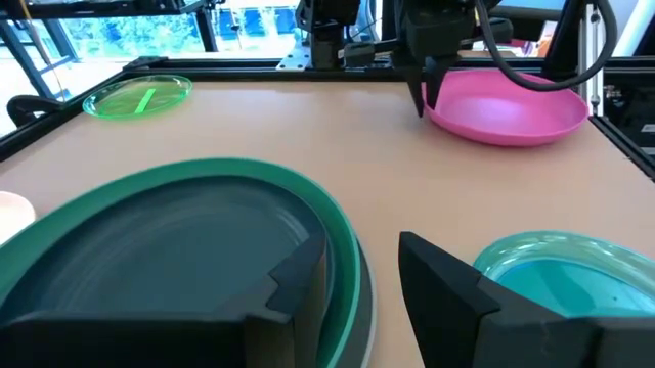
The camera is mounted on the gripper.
Q1. Checking alignment with the wide teal plate seen at <33, 241>: does the arm go left or right? Use a full sentence.
A1. To reach the wide teal plate seen at <33, 241>, the hand has to go left.

Q2. tcp to the wide teal plate seen at <33, 241> along the approach axis, how far
Use a full sentence.
A2. The approach-axis offset between the TCP and the wide teal plate seen at <33, 241> is 10.8 centimeters.

